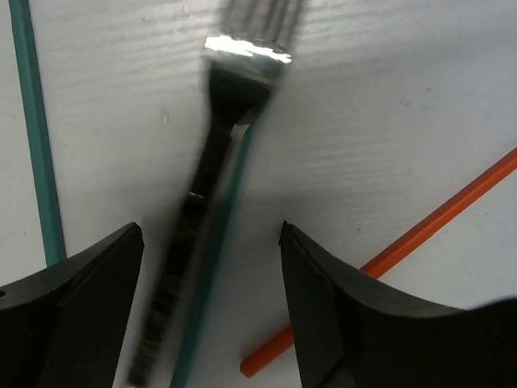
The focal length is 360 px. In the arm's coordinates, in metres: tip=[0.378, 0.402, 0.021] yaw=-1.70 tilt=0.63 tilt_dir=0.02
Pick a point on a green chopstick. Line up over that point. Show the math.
Green chopstick: at (40, 152)
Going straight down, the gripper lands at: (212, 231)
Offset right in the picture ≈ -0.070 m
Offset up in the picture ≈ 0.032 m
Picture right, in the arm's axes = (cos(yaw), sin(yaw)) = (cos(-1.70), sin(-1.70)) = (-0.129, -0.992)
Picture up, in the arm's axes = (-sin(yaw), cos(yaw)) = (0.992, -0.129)
Move = offset right · picture right + offset up · picture up = -0.070 · (-0.129, -0.992) + 0.032 · (0.992, -0.129) = (0.041, 0.065) m
Target = tip + move = (0.378, 0.402) + (0.041, 0.065) = (0.419, 0.467) m
Distance to move = √(0.041² + 0.065²) = 0.077 m
Lined up to begin with (within 0.02 m)? 0.077 ≥ 0.02, so no
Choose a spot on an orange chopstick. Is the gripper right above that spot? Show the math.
Orange chopstick: at (449, 211)
Going straight down, the gripper lands at: (212, 231)
Offset right in the picture ≈ 0.093 m
Offset up in the picture ≈ 0.013 m
Picture right, in the arm's axes = (cos(yaw), sin(yaw)) = (cos(-1.70), sin(-1.70)) = (-0.129, -0.992)
Picture up, in the arm's axes = (-sin(yaw), cos(yaw)) = (0.992, -0.129)
Move = offset right · picture right + offset up · picture up = 0.093 · (-0.129, -0.992) + 0.013 · (0.992, -0.129) = (0.001, -0.094) m
Target = tip + move = (0.378, 0.402) + (0.001, -0.094) = (0.379, 0.308) m
Distance to move = √(0.001² + (-0.094)²) = 0.094 m
Lined up (within 0.02 m)? 0.094 ≥ 0.02, so no
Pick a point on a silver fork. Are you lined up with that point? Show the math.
Silver fork: at (247, 55)
Going straight down, the gripper lands at: (212, 231)
Offset right in the picture ≈ 0.013 m
Offset up in the picture ≈ 0.069 m
Picture right, in the arm's axes = (cos(yaw), sin(yaw)) = (cos(-1.70), sin(-1.70)) = (-0.129, -0.992)
Picture up, in the arm's axes = (-sin(yaw), cos(yaw)) = (0.992, -0.129)
Move = offset right · picture right + offset up · picture up = 0.013 · (-0.129, -0.992) + 0.069 · (0.992, -0.129) = (0.067, -0.022) m
Target = tip + move = (0.378, 0.402) + (0.067, -0.022) = (0.445, 0.380) m
Distance to move = √(0.067² + (-0.022)²) = 0.071 m
Lined up (within 0.02 m)? 0.071 ≥ 0.02, so no
